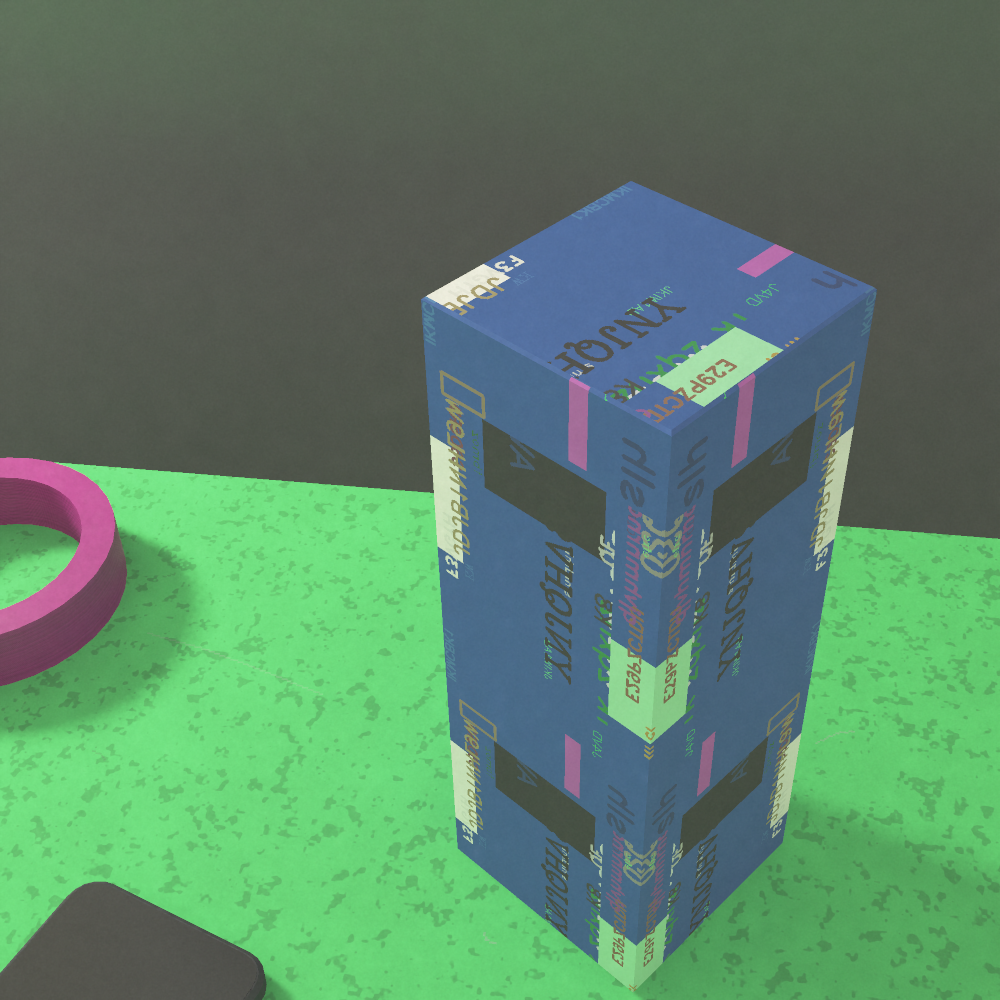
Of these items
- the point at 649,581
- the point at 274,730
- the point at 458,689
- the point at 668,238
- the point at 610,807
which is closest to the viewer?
the point at 649,581

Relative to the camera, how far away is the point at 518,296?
1.087 feet

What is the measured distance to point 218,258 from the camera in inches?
31.53

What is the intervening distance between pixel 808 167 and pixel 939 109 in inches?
2.55

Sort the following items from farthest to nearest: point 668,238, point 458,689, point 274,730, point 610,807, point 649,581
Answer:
point 274,730 > point 458,689 > point 610,807 > point 668,238 > point 649,581

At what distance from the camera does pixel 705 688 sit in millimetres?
364

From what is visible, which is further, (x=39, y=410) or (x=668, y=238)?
(x=39, y=410)

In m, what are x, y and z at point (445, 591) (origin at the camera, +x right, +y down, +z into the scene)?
(-0.014, 0.024, 0.391)

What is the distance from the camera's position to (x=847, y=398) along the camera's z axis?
347 millimetres

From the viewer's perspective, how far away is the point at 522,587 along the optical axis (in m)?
0.36

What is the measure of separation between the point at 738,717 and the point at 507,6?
1.359 ft

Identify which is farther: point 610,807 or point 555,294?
point 610,807

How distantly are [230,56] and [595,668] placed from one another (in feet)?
1.55

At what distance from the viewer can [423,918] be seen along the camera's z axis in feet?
1.47

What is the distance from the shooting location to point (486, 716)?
409 mm

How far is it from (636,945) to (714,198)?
427 millimetres

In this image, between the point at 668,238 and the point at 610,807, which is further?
the point at 610,807

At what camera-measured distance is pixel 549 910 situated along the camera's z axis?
441 mm

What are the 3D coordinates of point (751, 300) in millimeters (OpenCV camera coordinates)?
(55, -44, 328)

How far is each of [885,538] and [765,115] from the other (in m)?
0.24

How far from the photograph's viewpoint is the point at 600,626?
34.6 centimetres

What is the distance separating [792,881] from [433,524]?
0.20 metres

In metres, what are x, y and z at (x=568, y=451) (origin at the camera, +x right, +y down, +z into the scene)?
(0.015, -0.010, 0.321)
